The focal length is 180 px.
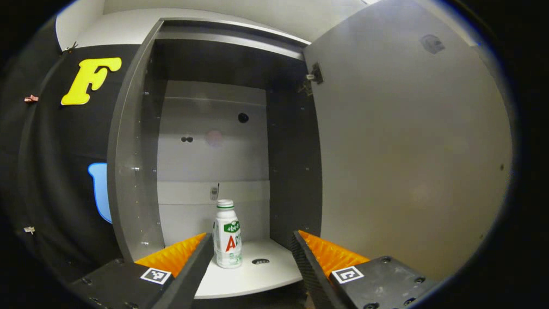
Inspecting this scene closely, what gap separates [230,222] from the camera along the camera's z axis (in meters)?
0.345

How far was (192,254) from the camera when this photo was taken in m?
0.101

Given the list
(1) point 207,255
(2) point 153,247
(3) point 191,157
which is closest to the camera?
(1) point 207,255

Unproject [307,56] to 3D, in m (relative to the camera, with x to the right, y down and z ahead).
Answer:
(0.088, -0.267, 0.355)

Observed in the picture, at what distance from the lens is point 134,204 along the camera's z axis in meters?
0.207

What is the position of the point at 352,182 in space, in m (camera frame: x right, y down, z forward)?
(0.133, 0.053, 0.270)

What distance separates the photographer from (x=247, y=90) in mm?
594

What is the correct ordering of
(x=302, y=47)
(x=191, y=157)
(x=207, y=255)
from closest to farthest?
(x=207, y=255) < (x=302, y=47) < (x=191, y=157)

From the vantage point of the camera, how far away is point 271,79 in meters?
0.510

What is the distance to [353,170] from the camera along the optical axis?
0.269 meters

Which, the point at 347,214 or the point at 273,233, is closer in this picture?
the point at 347,214

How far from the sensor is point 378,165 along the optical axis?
0.740 feet

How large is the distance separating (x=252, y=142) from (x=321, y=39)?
41.2cm

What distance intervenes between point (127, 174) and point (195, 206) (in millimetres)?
305

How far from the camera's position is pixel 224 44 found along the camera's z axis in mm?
295

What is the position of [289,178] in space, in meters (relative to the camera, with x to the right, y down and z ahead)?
(0.041, 0.075, 0.471)

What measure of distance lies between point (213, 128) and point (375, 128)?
1.490ft

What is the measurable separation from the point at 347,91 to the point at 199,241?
0.322 meters

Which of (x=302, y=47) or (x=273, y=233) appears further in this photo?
(x=273, y=233)

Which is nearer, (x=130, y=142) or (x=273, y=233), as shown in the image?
(x=130, y=142)

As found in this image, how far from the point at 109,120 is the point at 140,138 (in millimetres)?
471

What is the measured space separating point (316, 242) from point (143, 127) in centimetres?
36.4

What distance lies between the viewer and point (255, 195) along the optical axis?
55.3cm
